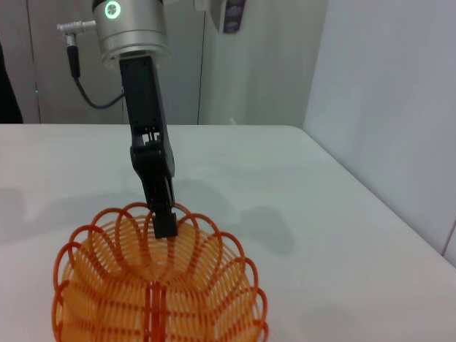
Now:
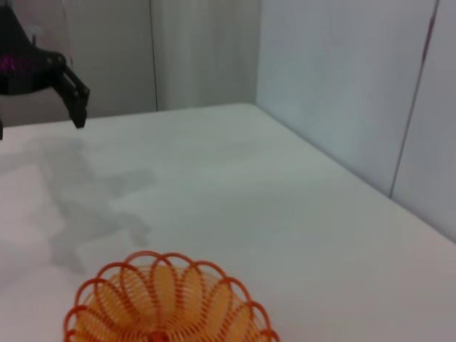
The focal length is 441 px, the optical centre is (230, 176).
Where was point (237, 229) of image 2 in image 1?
[271, 268]
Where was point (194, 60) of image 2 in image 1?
[243, 74]
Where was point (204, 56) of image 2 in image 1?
[255, 72]
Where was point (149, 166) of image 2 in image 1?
[186, 183]
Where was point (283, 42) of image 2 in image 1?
[342, 69]
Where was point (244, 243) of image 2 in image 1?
[278, 285]
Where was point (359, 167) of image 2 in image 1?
[409, 214]
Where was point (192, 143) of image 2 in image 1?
[233, 163]
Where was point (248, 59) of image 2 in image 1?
[300, 81]
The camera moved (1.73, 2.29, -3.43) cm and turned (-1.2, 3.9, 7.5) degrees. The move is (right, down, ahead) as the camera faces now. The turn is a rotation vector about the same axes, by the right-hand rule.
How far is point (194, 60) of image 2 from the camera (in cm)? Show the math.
In image 1: (243, 74)
Lens distortion: small
With the camera's turn undone = (243, 74) rotated by (1.2, -3.9, -7.5) degrees = (199, 65)
Shift in x = 199 − 194 = 5 px, too small to triangulate
Estimated depth ≈ 124.7 cm
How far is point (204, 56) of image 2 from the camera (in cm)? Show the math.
In image 1: (255, 72)
Lens distortion: small
With the camera's turn undone = (255, 72) rotated by (1.2, -3.9, -7.5) degrees = (211, 62)
Shift in x = 211 − 204 = 7 px, too small to triangulate
Estimated depth ≈ 116.6 cm
